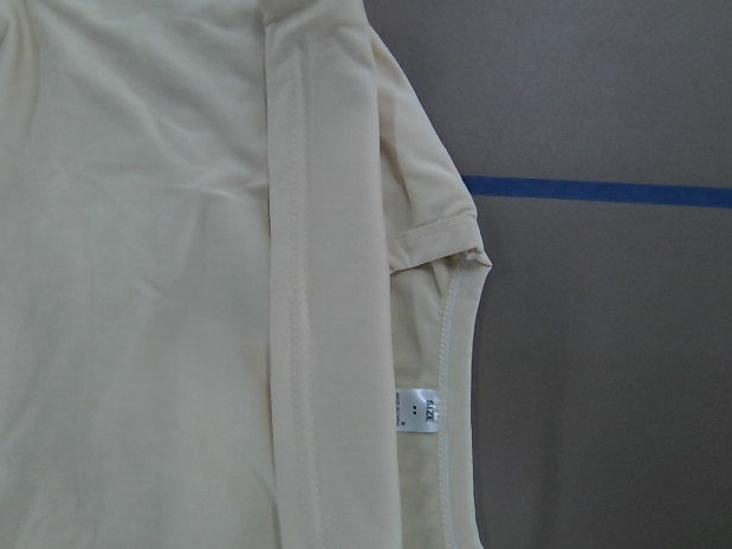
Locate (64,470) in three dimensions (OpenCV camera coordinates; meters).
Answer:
(-0.149, 0.097, 0.271)

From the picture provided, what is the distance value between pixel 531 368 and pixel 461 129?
12.7cm

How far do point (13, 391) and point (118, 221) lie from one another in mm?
101

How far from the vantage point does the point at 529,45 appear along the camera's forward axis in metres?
0.287

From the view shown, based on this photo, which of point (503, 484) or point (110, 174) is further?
point (110, 174)

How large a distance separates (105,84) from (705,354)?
13.32 inches

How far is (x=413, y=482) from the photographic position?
0.255m

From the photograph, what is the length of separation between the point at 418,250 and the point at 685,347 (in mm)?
135

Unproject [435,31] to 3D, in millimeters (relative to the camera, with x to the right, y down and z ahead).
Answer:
(37, -131, 294)

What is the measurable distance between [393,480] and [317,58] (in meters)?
0.210

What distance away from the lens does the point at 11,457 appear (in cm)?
27.3

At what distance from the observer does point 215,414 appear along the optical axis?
10.50 inches

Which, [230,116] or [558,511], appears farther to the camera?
[230,116]

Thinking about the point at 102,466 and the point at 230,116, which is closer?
the point at 102,466

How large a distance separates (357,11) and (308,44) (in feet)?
0.097

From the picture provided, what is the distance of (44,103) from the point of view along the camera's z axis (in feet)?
0.986

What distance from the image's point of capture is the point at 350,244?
0.276 meters

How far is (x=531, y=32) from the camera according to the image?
288mm

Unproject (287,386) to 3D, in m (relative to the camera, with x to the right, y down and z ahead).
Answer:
(-0.038, 0.054, 0.265)

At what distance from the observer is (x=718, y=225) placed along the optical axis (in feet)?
0.869

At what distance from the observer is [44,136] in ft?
0.977
